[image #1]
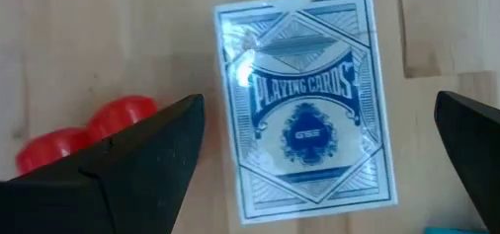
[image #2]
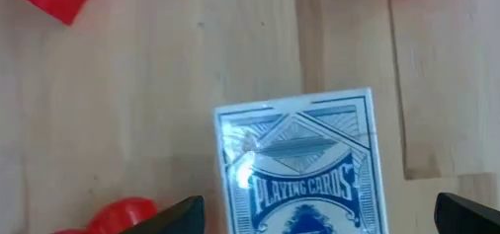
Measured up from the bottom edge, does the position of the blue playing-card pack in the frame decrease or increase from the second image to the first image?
Increase.
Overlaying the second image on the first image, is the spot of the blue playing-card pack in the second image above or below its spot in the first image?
Below.
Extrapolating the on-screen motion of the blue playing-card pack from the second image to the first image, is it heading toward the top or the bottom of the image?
The top.
